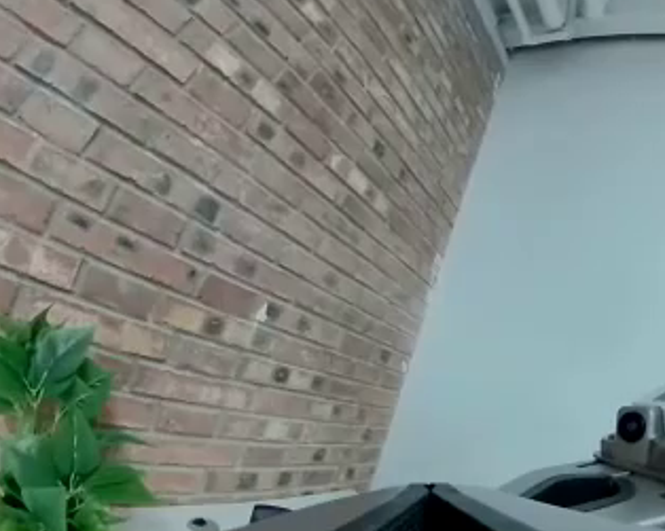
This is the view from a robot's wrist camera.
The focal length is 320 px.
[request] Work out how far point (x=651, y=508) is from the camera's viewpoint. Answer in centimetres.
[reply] 5.8 centimetres
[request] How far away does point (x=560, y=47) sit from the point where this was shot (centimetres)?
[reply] 116.3 centimetres
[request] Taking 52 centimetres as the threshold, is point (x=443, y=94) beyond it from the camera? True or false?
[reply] true
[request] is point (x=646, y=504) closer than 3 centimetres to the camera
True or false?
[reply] false
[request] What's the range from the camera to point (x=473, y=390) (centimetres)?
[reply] 76.8 centimetres
